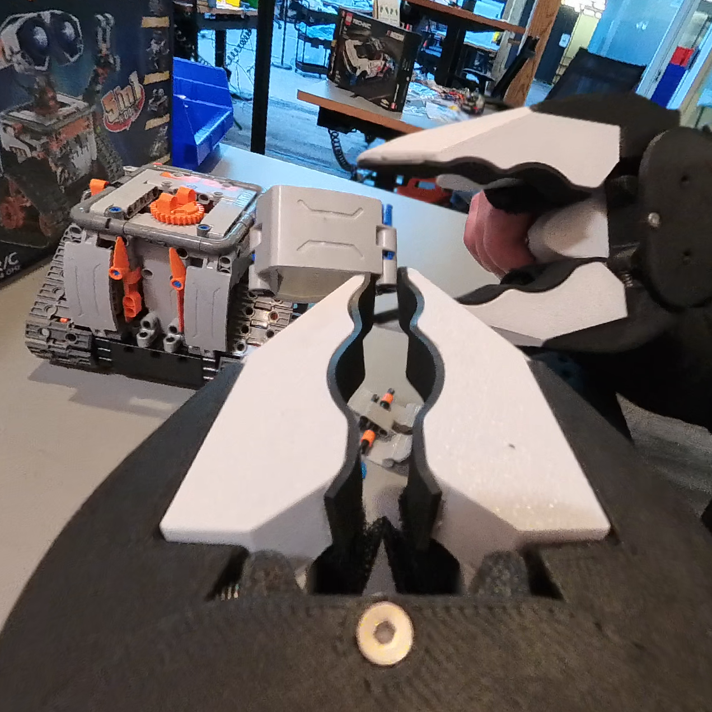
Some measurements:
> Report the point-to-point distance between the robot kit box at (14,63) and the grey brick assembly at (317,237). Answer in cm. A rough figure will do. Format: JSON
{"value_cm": 32}
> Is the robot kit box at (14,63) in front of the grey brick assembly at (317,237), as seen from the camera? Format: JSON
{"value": false}
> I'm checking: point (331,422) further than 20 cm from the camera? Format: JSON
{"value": false}
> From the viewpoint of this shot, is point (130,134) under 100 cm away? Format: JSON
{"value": true}
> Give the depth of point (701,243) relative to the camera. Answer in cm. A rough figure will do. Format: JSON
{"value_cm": 17}
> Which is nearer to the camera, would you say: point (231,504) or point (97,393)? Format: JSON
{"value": "point (231,504)"}
